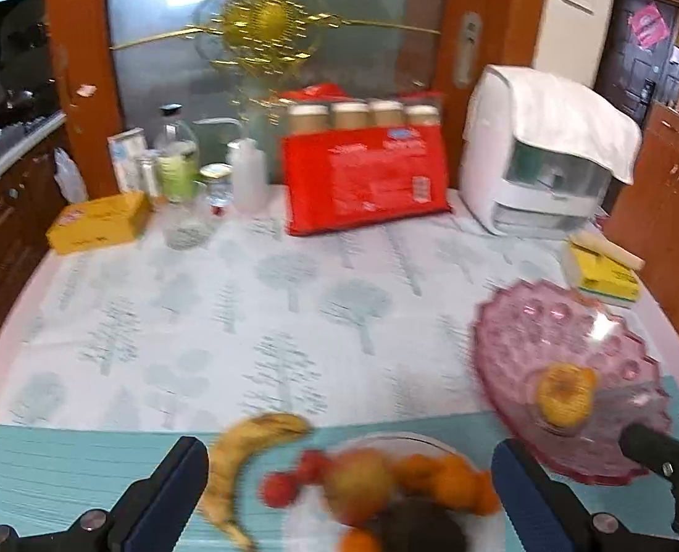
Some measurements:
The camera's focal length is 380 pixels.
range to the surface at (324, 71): 63.5 centimeters
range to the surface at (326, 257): 56.0 centimeters
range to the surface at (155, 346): 42.0 centimeters
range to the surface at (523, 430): 31.0 centimeters
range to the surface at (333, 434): 35.0 centimeters
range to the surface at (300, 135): 52.2 centimeters
